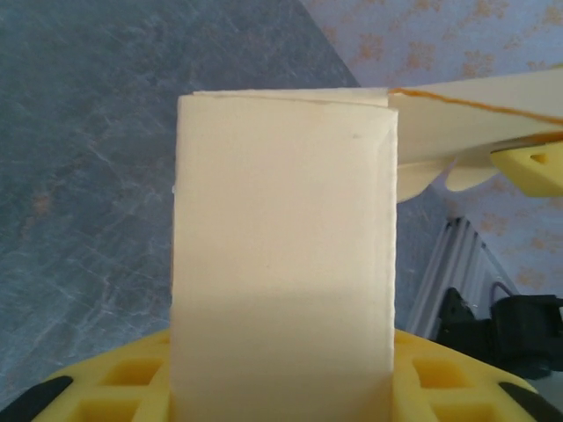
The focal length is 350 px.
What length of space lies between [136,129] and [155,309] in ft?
0.55

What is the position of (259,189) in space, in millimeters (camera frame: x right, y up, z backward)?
(-3, 4, -60)

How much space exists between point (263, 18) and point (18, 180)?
428mm

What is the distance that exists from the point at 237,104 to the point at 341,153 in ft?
0.07

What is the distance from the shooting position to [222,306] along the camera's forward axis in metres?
0.06

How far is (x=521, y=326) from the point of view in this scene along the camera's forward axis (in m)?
0.40

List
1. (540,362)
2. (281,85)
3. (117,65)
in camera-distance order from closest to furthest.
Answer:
(117,65) → (540,362) → (281,85)

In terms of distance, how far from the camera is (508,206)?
0.65 metres

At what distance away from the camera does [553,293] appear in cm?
66.9

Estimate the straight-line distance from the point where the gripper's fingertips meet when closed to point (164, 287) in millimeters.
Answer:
213

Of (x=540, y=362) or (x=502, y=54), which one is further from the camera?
(x=502, y=54)

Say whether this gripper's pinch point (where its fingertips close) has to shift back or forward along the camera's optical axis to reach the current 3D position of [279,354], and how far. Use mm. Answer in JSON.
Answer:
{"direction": "back", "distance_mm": 33}

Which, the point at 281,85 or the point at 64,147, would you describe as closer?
the point at 64,147

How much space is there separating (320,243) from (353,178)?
0.51 inches

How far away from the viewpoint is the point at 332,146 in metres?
0.06

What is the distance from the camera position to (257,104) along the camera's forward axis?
0.198 feet

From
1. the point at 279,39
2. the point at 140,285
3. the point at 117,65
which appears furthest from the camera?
the point at 279,39

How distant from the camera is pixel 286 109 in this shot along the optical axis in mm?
61

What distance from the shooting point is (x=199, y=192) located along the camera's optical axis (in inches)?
2.36

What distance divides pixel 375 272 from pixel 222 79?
0.41 meters

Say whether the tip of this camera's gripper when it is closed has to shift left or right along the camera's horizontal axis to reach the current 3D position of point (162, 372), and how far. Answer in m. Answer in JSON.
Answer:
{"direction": "left", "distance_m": 0.023}

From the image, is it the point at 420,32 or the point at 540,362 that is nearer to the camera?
the point at 540,362

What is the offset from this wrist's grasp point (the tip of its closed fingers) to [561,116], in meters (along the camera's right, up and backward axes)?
(0.117, 0.074, -0.049)

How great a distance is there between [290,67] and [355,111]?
19.87 inches

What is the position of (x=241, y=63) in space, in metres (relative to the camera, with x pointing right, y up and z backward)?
(-0.047, 0.195, -0.455)

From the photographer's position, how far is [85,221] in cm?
26.5

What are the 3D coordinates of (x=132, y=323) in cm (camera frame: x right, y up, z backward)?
(-10.9, -8.4, -25.9)
